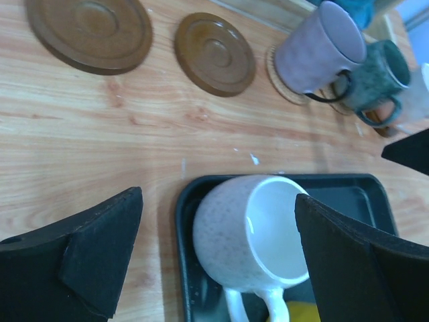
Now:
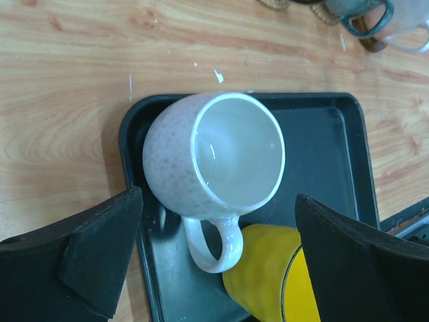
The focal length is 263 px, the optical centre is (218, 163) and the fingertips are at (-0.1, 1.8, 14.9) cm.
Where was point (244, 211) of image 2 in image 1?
[288, 284]
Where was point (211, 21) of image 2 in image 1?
[248, 115]
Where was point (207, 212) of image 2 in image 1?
[256, 283]
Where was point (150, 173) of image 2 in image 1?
[202, 244]
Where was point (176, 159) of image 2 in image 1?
[231, 232]
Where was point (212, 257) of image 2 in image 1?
out of view
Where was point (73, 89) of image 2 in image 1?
[139, 169]
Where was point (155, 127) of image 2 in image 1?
[208, 203]
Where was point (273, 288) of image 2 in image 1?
out of view
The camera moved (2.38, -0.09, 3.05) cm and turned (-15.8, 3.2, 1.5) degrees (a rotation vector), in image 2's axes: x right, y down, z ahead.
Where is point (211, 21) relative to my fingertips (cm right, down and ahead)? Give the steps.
Same point in image 1: (248, 115)
Lens distortion: small
Without the rotation = (248, 115) rotated by (15.8, -3.2, -1.5) degrees = (233, 34)
Parallax in x = 233 - 211 = 22 px
Pixels from centre = 233 - 218 = 15 px
Depth = (focal length * move right - pixels from centre * move ahead) / parallax = (263 * 2.38 - 15 * 3.05) / 22 = (625.94 - 45.75) / 22 = 580.19 / 22 = 26.4 cm
Right of the camera = (x - centre x) * depth / focal length = (211 - 218) * 26.4 / 263 = -0.7 cm
Down from the camera = (y - centre y) * depth / focal length = (21 - 163) * 26.4 / 263 = -14.3 cm
Offset = (right, down, depth) - fingertips = (-0.7, -14.3, 26.4) - (-0.1, 1.8, 14.9) = (-0.6, -16.1, 11.5) cm
Between the fingers? no
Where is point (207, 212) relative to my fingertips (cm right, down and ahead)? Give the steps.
Same point in image 1: (256, 283)
Lens distortion: small
Without the rotation = (256, 283) rotated by (15.8, -3.2, -1.5) degrees = (241, 202)
Parallax in x = 241 - 207 = 34 px
Pixels from centre = 241 - 218 = 23 px
Depth = (focal length * move right - pixels from centre * move ahead) / parallax = (263 * 2.38 - 23 * 3.05) / 34 = (625.94 - 70.15) / 34 = 555.79 / 34 = 16.3 cm
Right of the camera = (x - centre x) * depth / focal length = (207 - 218) * 16.3 / 263 = -0.7 cm
Down from the camera = (y - centre y) * depth / focal length = (212 - 163) * 16.3 / 263 = 3.0 cm
Offset = (right, down, depth) - fingertips = (-0.7, 3.0, 16.3) - (-0.1, 1.8, 14.9) = (-0.6, 1.2, 1.4) cm
Between the fingers? no
